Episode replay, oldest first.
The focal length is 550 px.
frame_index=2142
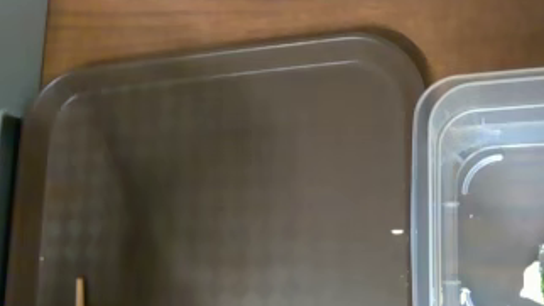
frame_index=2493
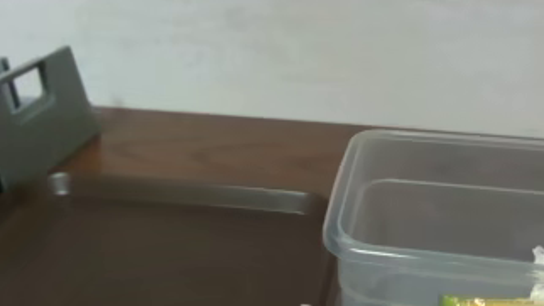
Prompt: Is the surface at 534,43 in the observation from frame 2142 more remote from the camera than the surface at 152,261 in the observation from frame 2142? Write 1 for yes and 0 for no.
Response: 0

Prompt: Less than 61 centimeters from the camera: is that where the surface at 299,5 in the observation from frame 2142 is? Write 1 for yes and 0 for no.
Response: 1

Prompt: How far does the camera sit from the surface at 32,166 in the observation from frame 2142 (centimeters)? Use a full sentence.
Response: The surface at 32,166 in the observation from frame 2142 is at a depth of 43.2 centimeters.

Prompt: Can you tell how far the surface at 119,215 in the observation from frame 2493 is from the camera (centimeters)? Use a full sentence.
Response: The camera sees the surface at 119,215 in the observation from frame 2493 at a depth of 46.7 centimeters.

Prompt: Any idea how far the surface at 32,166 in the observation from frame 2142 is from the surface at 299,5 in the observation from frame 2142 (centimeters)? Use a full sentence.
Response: The surface at 32,166 in the observation from frame 2142 and the surface at 299,5 in the observation from frame 2142 sit about 23.5 centimeters from each other.

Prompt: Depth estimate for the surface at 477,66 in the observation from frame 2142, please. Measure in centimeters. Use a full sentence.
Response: The surface at 477,66 in the observation from frame 2142 is at a depth of 33.5 centimeters.

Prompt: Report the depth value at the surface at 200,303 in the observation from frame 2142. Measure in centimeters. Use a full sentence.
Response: The distance from the camera to the surface at 200,303 in the observation from frame 2142 is 36.3 centimeters.

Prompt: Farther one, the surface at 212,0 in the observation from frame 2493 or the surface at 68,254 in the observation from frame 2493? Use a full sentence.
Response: For the surface at 212,0 in the observation from frame 2493 versus the surface at 68,254 in the observation from frame 2493, the deeper object is the surface at 212,0 in the observation from frame 2493.

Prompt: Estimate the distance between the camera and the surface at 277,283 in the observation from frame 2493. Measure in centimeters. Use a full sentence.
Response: Along the camera's viewing axis, the surface at 277,283 in the observation from frame 2493 is 37.7 centimeters out.

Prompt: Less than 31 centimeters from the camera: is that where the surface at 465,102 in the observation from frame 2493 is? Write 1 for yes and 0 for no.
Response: 0

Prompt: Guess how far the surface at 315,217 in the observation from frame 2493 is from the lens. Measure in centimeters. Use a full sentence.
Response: Measured from the camera, the surface at 315,217 in the observation from frame 2493 is 45.0 centimeters away.

